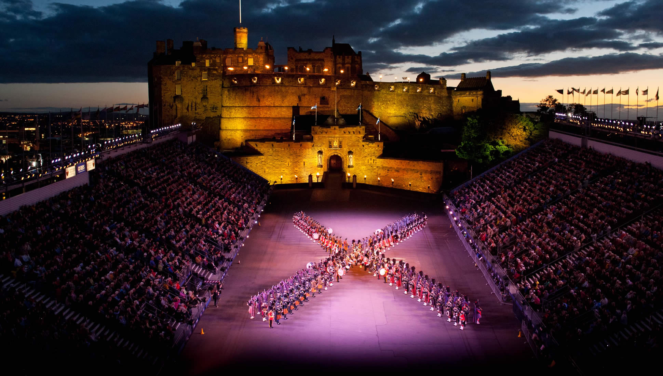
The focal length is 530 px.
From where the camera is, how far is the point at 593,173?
31953mm

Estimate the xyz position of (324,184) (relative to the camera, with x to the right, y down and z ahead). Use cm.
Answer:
(-66, -37, 4938)

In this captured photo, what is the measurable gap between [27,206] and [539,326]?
21282mm

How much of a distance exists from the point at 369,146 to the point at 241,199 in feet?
54.4

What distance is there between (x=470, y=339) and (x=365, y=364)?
14.4ft

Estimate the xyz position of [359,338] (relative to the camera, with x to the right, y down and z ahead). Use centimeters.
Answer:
(104, 566, 1980)

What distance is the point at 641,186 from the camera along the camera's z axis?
91.7ft

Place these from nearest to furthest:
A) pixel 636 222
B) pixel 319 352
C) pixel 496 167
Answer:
pixel 319 352
pixel 636 222
pixel 496 167

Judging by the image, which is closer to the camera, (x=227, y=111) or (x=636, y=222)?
(x=636, y=222)

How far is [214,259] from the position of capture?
87.3 ft

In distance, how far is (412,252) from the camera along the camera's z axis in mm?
30969

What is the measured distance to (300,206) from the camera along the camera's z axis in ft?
140

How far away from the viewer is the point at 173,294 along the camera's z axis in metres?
21.8

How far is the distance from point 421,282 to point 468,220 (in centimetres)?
1186

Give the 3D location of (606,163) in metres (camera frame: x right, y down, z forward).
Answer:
(16.97, -1.49, 32.62)

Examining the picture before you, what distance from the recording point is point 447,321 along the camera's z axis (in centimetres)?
2138

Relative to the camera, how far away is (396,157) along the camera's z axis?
50.0m

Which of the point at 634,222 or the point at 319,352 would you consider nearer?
the point at 319,352

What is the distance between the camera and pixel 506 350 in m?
18.8

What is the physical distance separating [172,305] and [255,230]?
15369mm

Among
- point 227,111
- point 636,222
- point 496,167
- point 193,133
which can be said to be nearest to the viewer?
point 636,222

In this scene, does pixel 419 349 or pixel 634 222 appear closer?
pixel 419 349

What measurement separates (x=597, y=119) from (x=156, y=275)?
34531 mm
